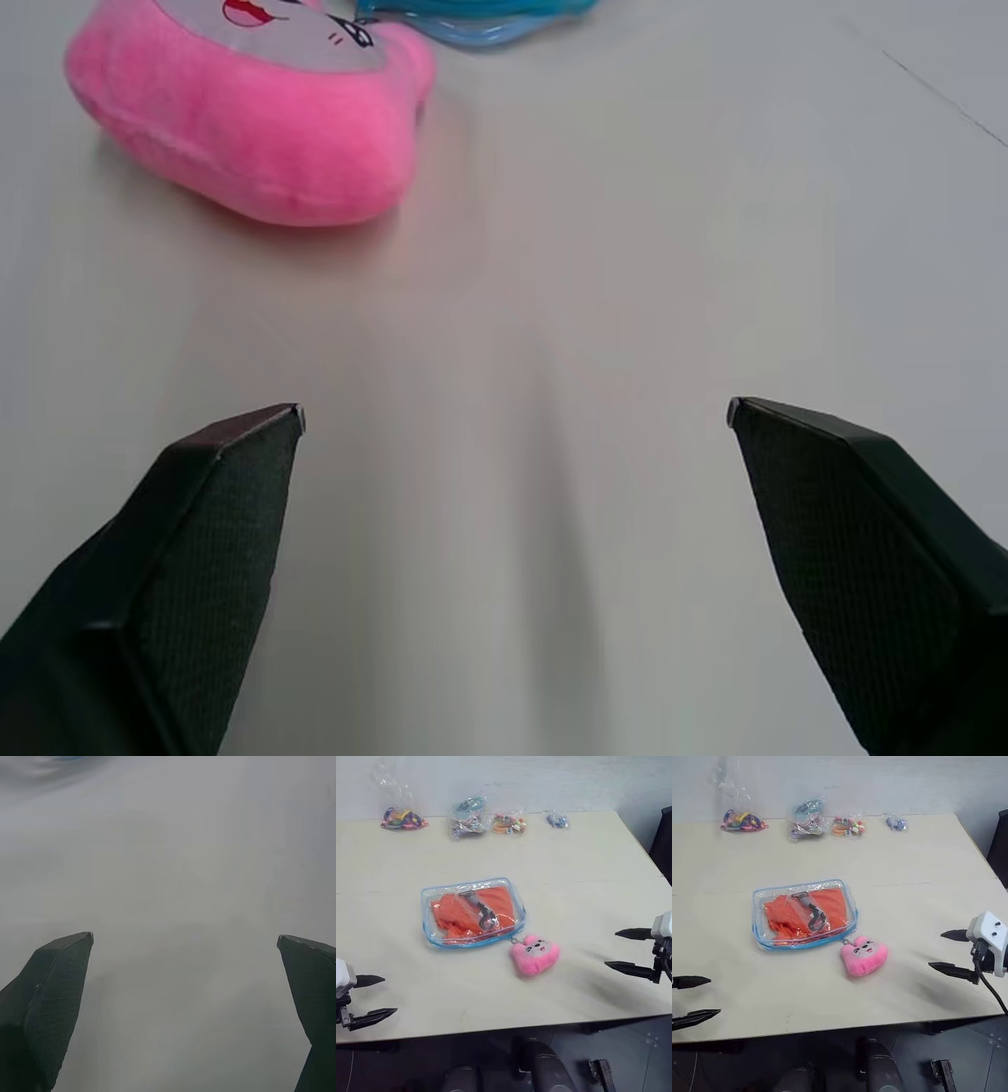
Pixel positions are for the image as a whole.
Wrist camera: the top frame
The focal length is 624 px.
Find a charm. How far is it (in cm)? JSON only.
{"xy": [252, 110], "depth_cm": 15.9}
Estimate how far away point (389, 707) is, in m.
0.132
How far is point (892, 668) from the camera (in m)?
0.064
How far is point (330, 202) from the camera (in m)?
0.168
